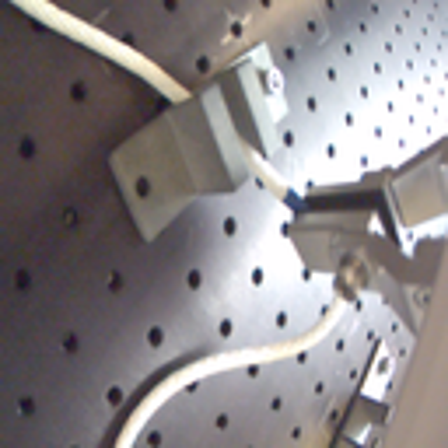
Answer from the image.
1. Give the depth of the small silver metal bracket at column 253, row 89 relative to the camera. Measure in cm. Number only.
13.5
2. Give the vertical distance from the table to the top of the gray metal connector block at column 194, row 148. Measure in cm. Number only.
2.9
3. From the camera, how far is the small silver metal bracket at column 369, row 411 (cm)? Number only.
22.4
